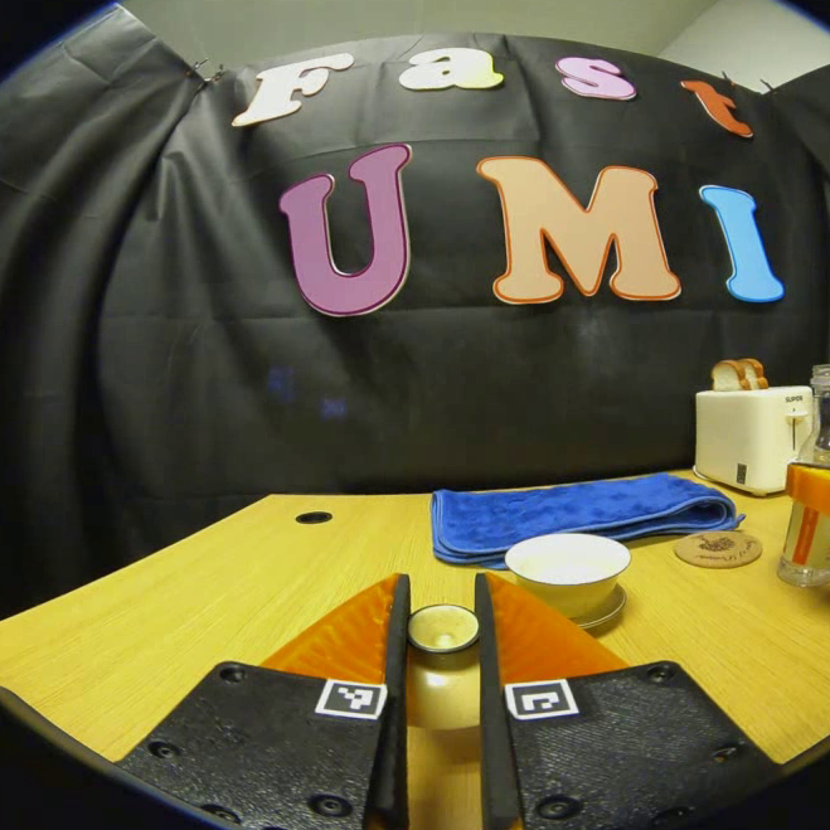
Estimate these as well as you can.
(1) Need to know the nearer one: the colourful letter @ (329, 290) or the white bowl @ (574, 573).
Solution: The white bowl sits closer.
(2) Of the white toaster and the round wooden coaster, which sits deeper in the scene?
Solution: The white toaster, by depth.
